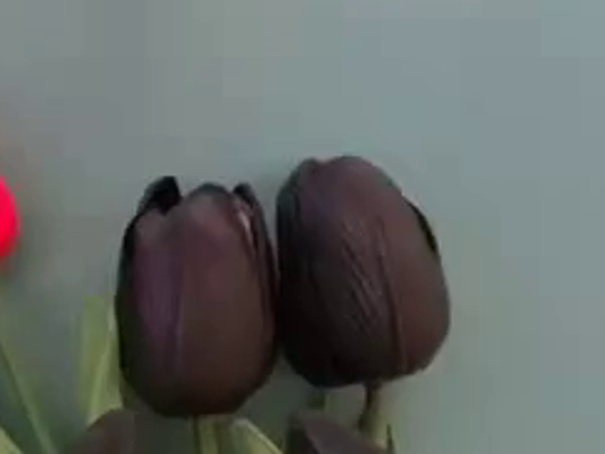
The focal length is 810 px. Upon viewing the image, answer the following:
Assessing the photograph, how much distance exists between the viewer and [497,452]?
0.587 ft

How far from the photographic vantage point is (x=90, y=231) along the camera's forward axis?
0.537ft

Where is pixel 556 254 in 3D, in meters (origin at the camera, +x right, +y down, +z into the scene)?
(0.053, 0.006, 0.184)

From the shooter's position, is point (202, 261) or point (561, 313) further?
point (561, 313)

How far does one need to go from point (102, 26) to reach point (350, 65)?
5.3 cm

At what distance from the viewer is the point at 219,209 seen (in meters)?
0.142

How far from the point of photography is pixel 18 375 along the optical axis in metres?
0.156

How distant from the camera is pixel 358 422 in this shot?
16.8cm

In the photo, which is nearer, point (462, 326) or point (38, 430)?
point (38, 430)

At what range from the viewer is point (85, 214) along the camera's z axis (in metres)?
0.164

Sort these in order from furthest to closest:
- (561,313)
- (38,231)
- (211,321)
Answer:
(561,313)
(38,231)
(211,321)

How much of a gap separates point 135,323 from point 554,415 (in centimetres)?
9.6

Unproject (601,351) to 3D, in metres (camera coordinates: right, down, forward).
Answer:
(0.063, 0.027, 0.184)

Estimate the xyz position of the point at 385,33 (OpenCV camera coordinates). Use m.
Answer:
(0.016, -0.040, 0.180)

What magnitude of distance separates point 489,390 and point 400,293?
44 mm

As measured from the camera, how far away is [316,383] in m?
0.157

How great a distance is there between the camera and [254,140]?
173mm

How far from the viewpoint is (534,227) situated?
18.3 cm

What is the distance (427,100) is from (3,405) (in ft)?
0.359

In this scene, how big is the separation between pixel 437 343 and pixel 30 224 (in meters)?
0.084

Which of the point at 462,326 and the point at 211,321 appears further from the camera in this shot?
the point at 462,326

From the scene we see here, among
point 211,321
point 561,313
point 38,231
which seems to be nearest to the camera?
point 211,321

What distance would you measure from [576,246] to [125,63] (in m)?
0.103
